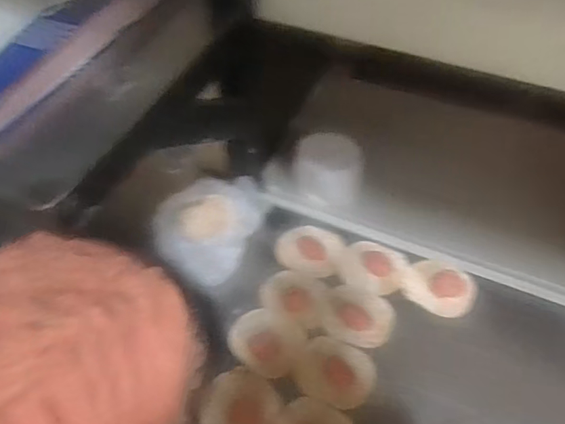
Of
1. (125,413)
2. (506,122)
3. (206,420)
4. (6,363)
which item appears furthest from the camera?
(506,122)

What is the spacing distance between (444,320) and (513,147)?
48.6 centimetres

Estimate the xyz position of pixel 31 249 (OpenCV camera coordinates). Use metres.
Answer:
(-0.247, 0.037, 0.493)

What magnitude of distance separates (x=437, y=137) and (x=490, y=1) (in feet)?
1.793

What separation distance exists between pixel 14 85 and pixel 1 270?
7.00 inches

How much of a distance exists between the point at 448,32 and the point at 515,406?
1.286 feet

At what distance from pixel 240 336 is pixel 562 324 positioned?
375mm

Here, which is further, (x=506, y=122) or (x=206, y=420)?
(x=506, y=122)

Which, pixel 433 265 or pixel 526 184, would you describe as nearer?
pixel 433 265

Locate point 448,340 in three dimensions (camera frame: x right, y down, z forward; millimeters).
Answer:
(194, 150, 577)

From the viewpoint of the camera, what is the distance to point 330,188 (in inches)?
27.24

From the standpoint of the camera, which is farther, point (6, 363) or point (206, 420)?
point (206, 420)

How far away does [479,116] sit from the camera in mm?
933

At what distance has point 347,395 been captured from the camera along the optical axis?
1.800 ft

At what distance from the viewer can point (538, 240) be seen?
36.61 inches

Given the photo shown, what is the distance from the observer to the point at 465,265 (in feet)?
2.112

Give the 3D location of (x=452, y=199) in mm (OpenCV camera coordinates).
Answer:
(336, -25, 984)

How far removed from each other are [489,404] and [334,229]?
0.273m

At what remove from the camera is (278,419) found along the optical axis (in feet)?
1.727

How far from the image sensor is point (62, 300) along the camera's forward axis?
420mm

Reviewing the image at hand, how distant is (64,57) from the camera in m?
0.400

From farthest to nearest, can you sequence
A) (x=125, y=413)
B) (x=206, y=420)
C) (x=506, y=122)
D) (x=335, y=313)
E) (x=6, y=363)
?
(x=506, y=122) > (x=335, y=313) > (x=206, y=420) > (x=125, y=413) > (x=6, y=363)

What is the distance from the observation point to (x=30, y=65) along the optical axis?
38.0cm
